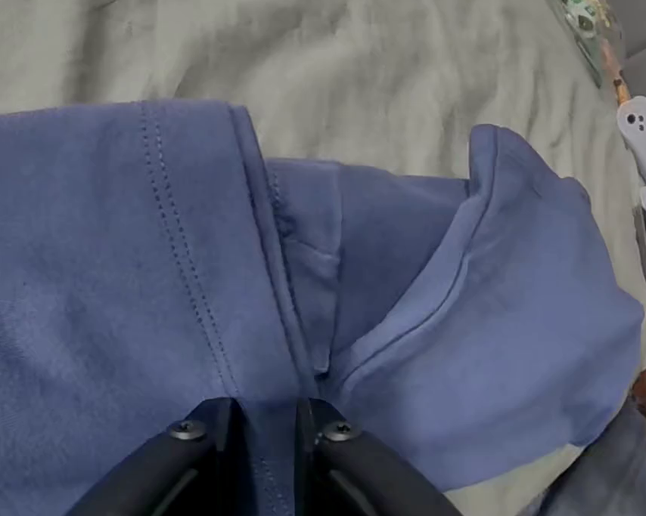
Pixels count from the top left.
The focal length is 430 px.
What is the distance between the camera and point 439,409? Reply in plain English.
Depth: 6 in.
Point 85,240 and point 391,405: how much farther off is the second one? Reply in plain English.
Around 2 in, I think.
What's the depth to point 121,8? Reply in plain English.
5 in, roughly.
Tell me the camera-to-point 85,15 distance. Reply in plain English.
That's 5 in.
